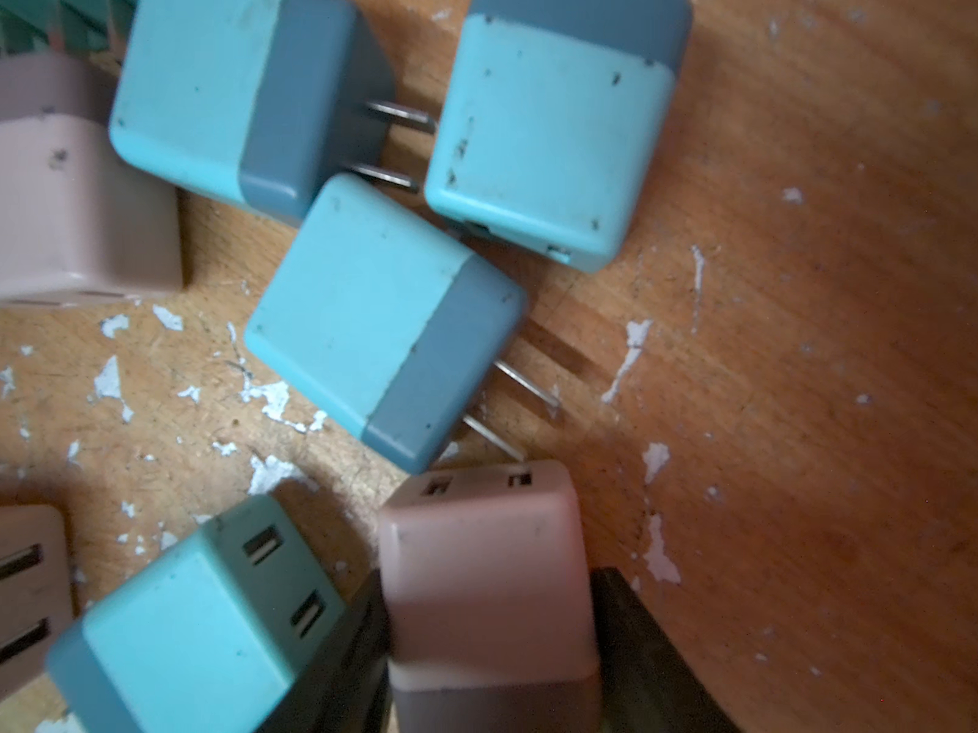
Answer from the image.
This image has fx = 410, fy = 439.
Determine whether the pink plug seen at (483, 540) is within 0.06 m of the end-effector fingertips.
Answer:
yes
